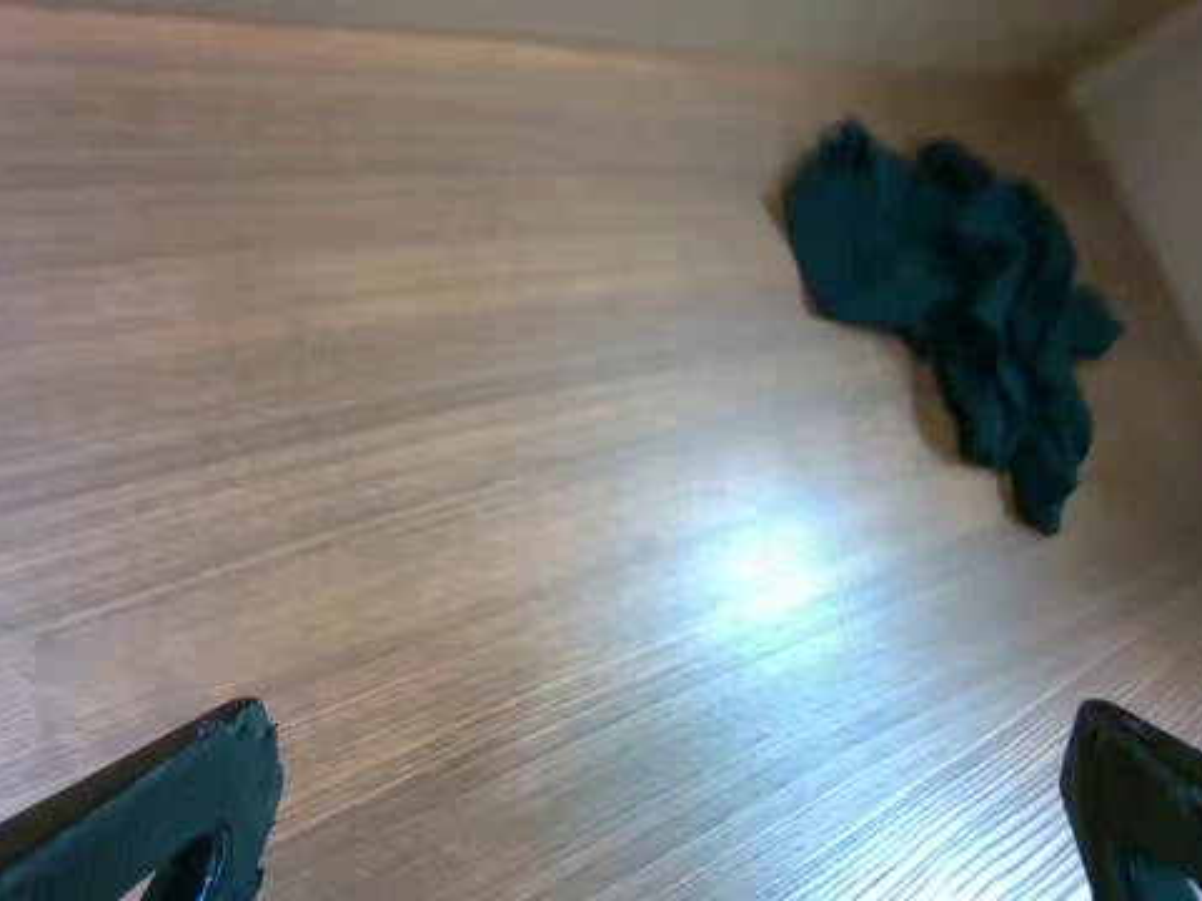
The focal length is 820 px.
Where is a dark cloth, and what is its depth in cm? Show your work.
Location: (930, 241)
Endpoints: (822, 144), (1091, 417)
Size in the image = √((1091 − 822)² + (417 − 144)²) = 383 px
Actual size ≈ 28.6 cm
Distance from the camera = focal length × actual size ÷ size in the image = 820 × 28.6 ÷ 383 = 61.2 cm
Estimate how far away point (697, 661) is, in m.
0.42
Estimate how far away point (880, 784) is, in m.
0.45
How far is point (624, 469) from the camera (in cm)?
43.7
